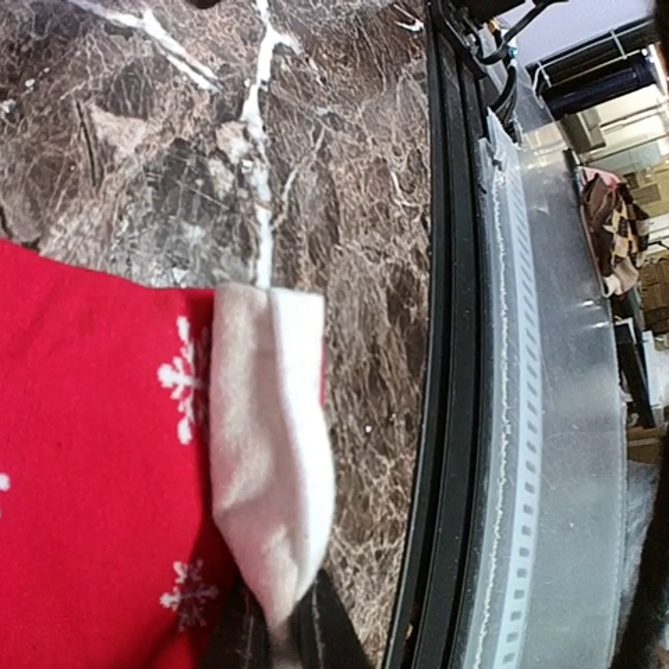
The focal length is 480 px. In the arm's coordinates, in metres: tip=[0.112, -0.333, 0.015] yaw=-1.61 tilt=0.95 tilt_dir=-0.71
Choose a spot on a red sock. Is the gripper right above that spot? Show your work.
Red sock: pixel (20, 462)
Where the gripper would land: (250, 577)
Gap right in the image: about -0.052 m
Gap up in the image: about 0.024 m
Image right, in the arm's axes = (cos(yaw), sin(yaw)) = (cos(-1.61), sin(-1.61)) = (-0.039, -0.999)
Image up, in the arm's axes = (-sin(yaw), cos(yaw)) = (0.999, -0.039)
Move = gap right * image right + gap up * image up = -0.052 * (-0.039, -0.999) + 0.024 * (0.999, -0.039) = (0.026, 0.051) m
Goal = tip + move = (0.112, -0.333) + (0.026, 0.051) = (0.138, -0.282) m
Distance to move = sqrt(0.026^2 + 0.051^2) = 0.057 m
Lined up (within 0.02 m)? 0.057 >= 0.02, so no
